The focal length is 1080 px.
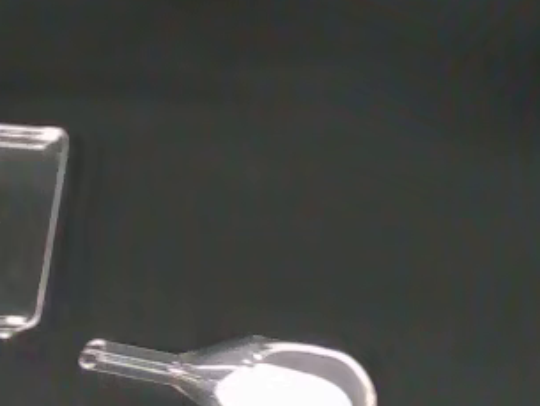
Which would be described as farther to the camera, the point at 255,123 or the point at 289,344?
the point at 255,123

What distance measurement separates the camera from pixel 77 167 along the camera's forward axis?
450mm

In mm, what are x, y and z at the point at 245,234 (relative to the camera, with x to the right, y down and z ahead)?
(-10, 13, 439)

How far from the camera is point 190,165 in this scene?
0.456 metres

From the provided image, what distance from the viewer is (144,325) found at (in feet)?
1.347

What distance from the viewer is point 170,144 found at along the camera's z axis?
1.517 feet

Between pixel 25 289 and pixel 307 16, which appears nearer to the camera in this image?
pixel 25 289

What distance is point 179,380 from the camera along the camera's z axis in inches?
15.67

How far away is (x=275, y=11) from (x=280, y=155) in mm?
86

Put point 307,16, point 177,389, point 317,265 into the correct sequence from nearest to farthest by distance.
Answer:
point 177,389 < point 317,265 < point 307,16

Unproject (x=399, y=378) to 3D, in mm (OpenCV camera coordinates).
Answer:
(48, 66, 408)

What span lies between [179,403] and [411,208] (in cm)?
13.1

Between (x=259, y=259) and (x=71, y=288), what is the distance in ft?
0.246

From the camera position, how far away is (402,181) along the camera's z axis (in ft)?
1.513

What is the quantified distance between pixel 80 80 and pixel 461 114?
0.170 metres

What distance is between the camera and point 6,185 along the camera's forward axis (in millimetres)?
442

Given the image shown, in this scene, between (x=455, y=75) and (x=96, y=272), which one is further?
(x=455, y=75)

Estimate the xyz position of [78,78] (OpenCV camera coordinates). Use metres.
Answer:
(-0.085, -0.056, 0.479)

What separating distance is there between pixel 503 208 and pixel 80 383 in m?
0.190

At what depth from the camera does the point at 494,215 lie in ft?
1.495

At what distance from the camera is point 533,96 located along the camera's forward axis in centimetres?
49.6

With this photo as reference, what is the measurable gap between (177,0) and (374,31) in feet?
0.309

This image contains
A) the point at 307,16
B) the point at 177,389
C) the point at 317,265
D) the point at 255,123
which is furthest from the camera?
the point at 307,16
